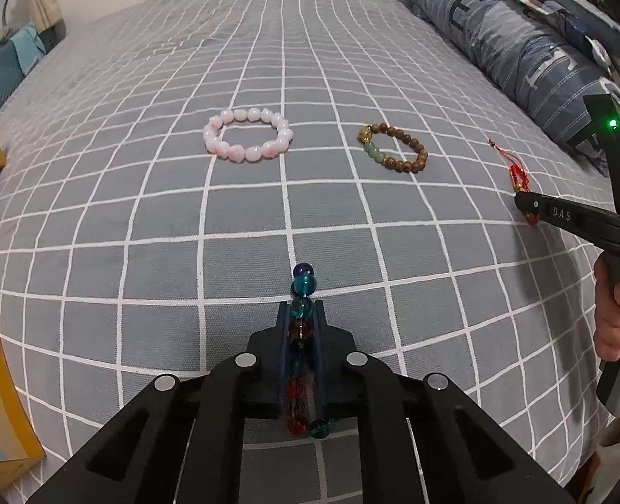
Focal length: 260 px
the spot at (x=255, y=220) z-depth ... 14.8cm.
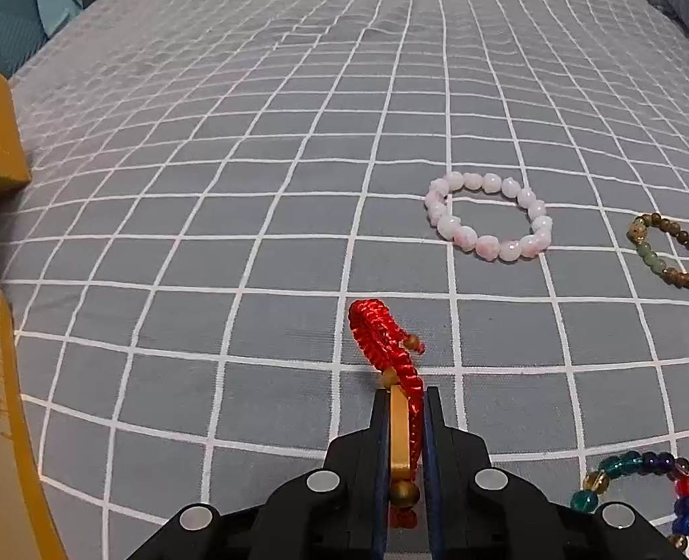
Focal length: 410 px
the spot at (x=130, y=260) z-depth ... 21.4cm.
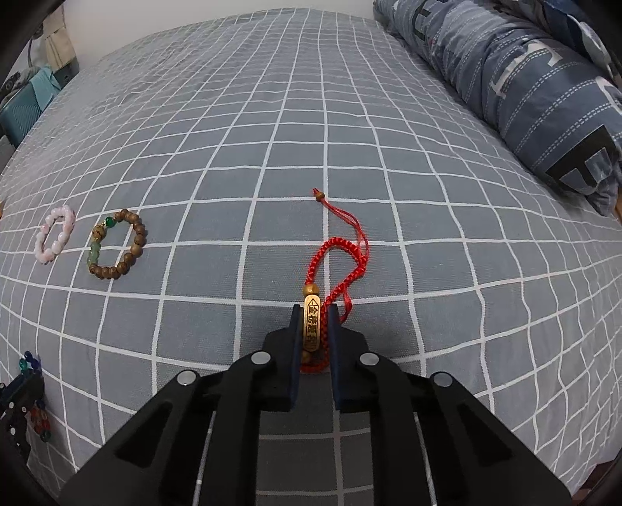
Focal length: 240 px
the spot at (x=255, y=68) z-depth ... 32.9cm.
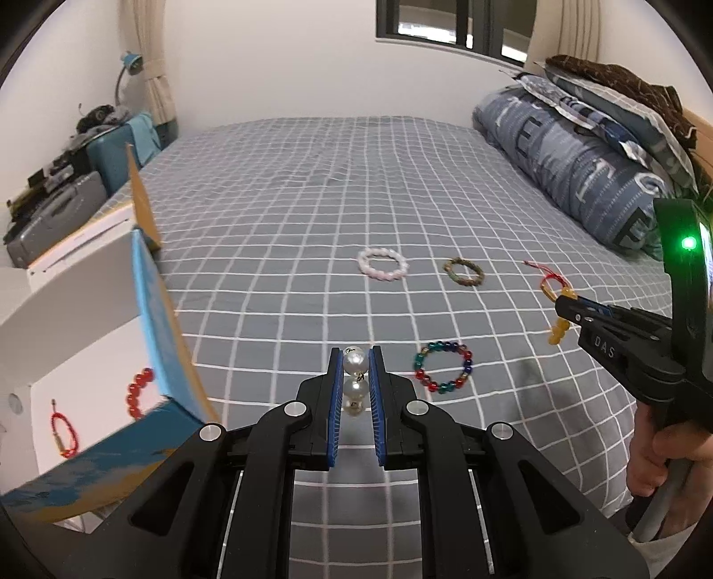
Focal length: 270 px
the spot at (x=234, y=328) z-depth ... 29.4cm.
